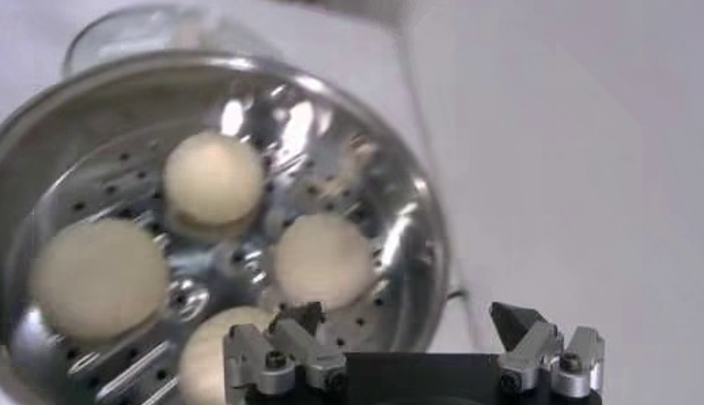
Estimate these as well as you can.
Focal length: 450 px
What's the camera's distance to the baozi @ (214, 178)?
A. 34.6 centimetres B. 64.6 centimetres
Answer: A. 34.6 centimetres
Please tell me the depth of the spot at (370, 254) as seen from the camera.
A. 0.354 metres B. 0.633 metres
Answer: A. 0.354 metres
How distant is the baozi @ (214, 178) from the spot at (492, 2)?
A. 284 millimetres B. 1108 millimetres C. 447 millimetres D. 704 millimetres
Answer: C. 447 millimetres
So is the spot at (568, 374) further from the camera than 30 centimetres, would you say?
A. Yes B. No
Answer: B. No
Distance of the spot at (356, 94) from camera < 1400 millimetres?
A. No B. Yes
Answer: B. Yes
